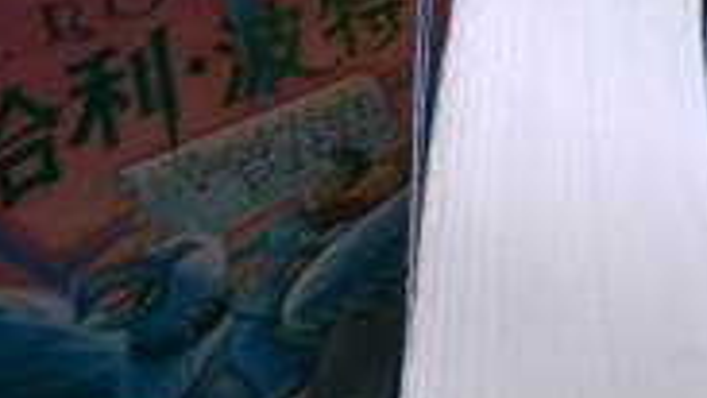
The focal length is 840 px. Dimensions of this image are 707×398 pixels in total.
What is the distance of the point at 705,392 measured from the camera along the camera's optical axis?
74mm

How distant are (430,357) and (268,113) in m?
0.142

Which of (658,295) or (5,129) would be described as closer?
(658,295)

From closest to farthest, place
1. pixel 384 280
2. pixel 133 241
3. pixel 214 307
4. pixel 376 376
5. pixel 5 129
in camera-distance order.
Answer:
pixel 376 376
pixel 5 129
pixel 133 241
pixel 214 307
pixel 384 280

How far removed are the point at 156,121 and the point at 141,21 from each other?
0.024 metres

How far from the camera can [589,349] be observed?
0.079 meters

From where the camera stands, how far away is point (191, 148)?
0.678 feet

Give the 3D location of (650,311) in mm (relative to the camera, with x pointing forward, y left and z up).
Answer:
(82, -30, -11)

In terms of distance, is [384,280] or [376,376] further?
[384,280]

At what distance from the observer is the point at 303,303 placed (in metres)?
0.265

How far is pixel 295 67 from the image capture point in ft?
0.693

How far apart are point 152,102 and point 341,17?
4.9 cm

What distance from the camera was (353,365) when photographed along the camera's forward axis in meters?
0.084

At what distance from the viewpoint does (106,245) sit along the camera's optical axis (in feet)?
0.672

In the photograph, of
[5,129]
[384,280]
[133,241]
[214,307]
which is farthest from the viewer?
[384,280]

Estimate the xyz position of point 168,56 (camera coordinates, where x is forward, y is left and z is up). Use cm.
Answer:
(19.0, 3.8, 3.0)

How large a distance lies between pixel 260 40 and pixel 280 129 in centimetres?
2.6

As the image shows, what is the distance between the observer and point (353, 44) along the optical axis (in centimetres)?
21.7

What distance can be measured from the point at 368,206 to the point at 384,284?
0.041m

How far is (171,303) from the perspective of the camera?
8.97 inches

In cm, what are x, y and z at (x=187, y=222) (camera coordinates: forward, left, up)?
(21.8, 4.1, -0.6)
